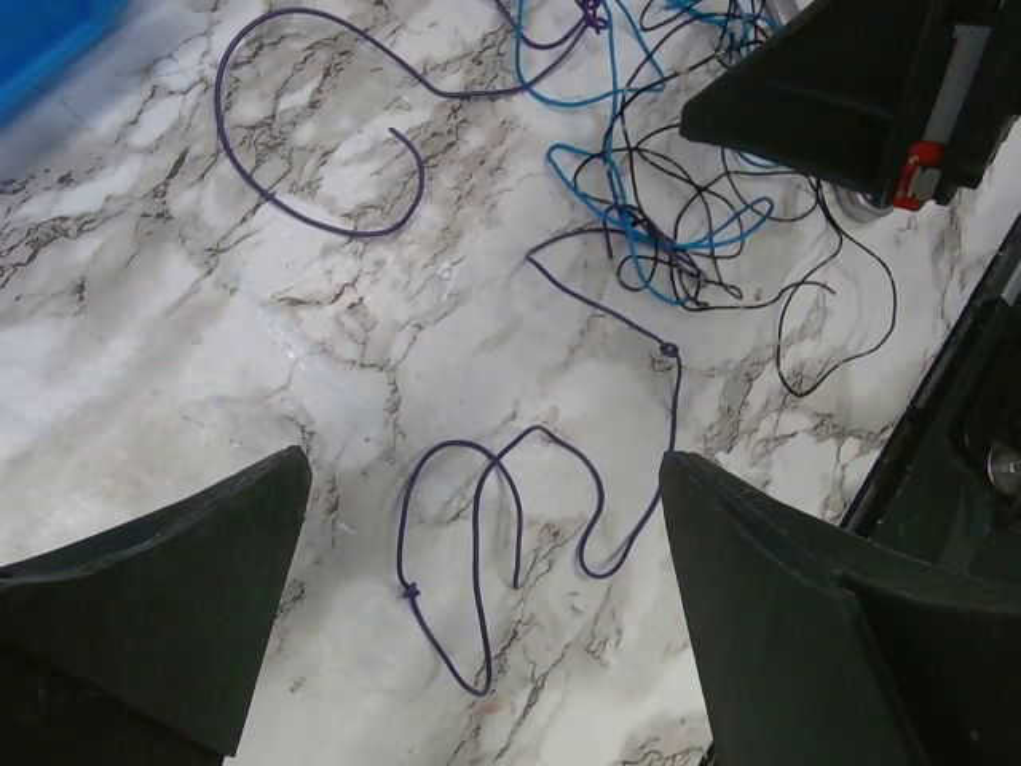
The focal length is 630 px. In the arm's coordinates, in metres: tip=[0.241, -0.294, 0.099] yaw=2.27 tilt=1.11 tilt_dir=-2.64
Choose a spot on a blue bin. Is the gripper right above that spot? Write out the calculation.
Blue bin: at (48, 32)
Where the gripper would land: (410, 485)
Offset right in the image ≈ -0.113 m
Offset up in the image ≈ 0.117 m
Image right, in the arm's axes = (cos(yaw), sin(yaw)) = (cos(2.27), sin(2.27)) = (-0.644, 0.765)
Image up, in the arm's axes = (-sin(yaw), cos(yaw)) = (-0.765, -0.644)
Move = offset right · image right + offset up · image up = -0.113 · (-0.644, 0.765) + 0.117 · (-0.765, -0.644) = (-0.017, -0.162) m
Target = tip + move = (0.241, -0.294) + (-0.017, -0.162) = (0.224, -0.456) m
Distance to move = √((-0.017)² + (-0.162)²) = 0.163 m
Lined up (within 0.02 m)? 0.163 ≥ 0.02, so no
